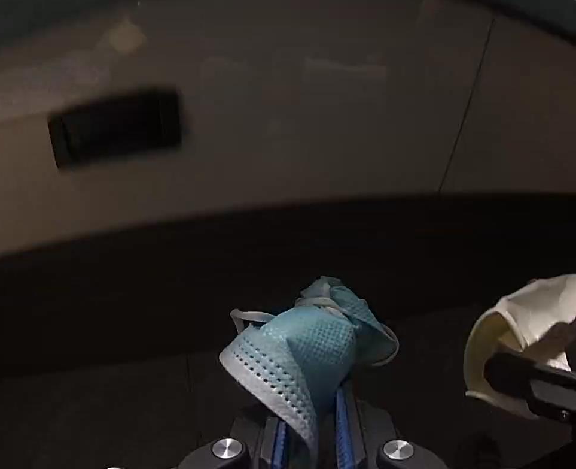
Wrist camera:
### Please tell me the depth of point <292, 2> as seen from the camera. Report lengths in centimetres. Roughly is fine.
16

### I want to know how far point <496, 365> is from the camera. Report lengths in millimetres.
121

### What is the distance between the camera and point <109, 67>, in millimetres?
161

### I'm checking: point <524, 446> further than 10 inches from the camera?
yes

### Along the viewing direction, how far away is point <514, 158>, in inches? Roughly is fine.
10

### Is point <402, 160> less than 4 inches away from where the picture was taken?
no

